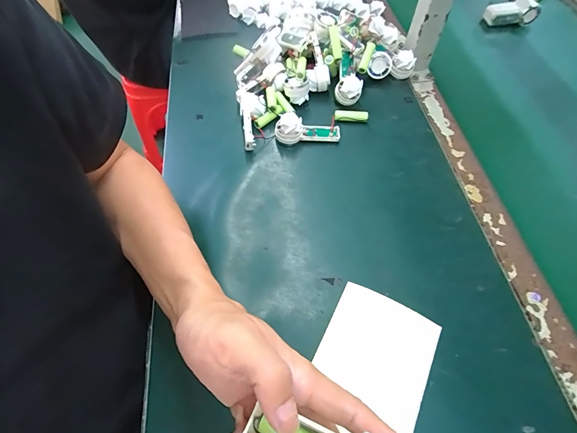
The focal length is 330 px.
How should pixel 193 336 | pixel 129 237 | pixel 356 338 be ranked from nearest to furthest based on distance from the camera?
1. pixel 193 336
2. pixel 129 237
3. pixel 356 338

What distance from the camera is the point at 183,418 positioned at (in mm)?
316

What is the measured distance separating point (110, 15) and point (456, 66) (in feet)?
2.809

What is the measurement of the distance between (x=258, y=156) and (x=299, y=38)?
22.9cm

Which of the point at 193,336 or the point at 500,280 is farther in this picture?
the point at 500,280

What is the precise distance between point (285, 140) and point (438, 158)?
0.743 feet

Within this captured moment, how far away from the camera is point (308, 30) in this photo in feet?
1.828

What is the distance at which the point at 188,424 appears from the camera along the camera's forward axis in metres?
0.315

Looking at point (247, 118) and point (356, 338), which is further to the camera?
point (247, 118)

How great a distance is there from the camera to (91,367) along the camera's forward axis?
32.4 centimetres

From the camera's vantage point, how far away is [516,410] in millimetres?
311

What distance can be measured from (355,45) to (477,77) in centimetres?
29.2

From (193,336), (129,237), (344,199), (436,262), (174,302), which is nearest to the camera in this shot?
(193,336)

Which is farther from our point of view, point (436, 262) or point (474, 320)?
point (436, 262)

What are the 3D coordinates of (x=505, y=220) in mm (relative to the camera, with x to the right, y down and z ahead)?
(278, 5, 420)

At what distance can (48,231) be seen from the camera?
0.251 meters

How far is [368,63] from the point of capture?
1.837 feet

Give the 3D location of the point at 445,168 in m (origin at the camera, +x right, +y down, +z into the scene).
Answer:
(0.226, -0.069, 0.472)

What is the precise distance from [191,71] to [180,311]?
1.643ft

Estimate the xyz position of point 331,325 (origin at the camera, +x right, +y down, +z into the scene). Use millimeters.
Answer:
(47, 118, 358)

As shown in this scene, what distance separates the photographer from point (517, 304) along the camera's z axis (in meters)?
0.365

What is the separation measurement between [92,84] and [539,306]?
1.683 ft

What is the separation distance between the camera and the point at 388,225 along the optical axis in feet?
1.418
